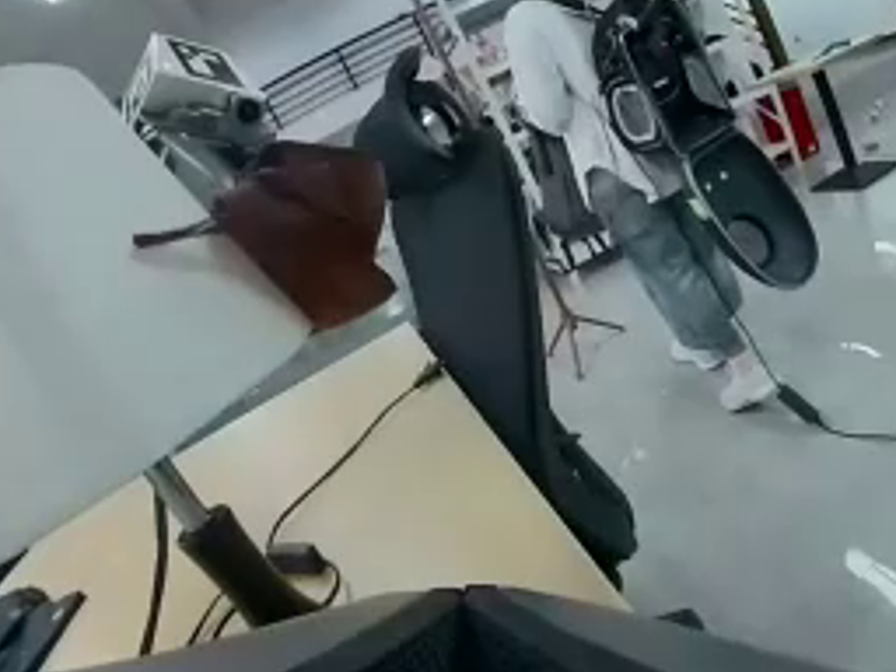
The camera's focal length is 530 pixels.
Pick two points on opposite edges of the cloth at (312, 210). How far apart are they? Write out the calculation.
True size ≈ 9.0 cm
Endpoints: (263, 162), (395, 293)
Apparent size = sqrt((395 - 263)^2 + (293 - 162)^2) = 186 px
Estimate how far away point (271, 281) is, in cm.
22.7
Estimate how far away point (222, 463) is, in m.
0.818
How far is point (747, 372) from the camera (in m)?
1.520
